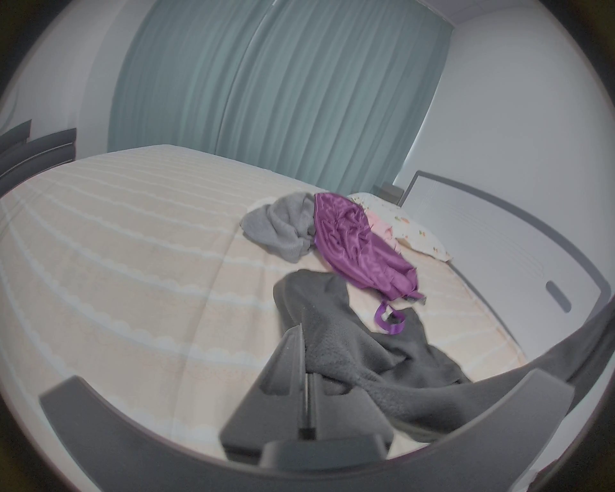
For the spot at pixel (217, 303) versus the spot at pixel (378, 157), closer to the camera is the spot at pixel (217, 303).
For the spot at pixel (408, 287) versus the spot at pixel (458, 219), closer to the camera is the spot at pixel (408, 287).
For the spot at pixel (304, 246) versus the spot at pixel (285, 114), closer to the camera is the spot at pixel (304, 246).
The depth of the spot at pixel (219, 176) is 60.2 centimeters.
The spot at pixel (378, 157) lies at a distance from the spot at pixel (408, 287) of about 152.5 centimeters.
